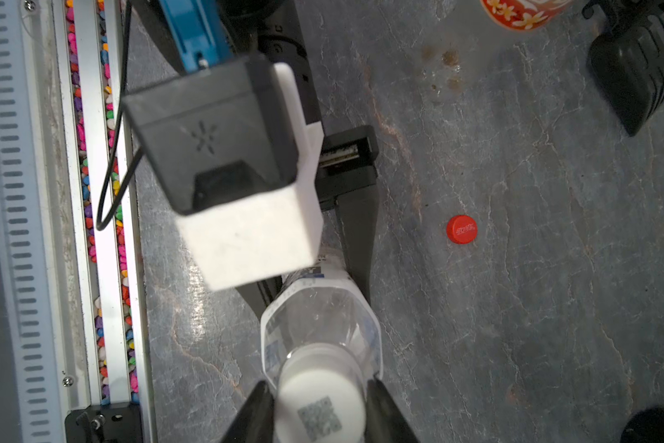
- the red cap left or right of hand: Right
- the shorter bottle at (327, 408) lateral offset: 0.3 cm right
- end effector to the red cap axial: 21.0 cm
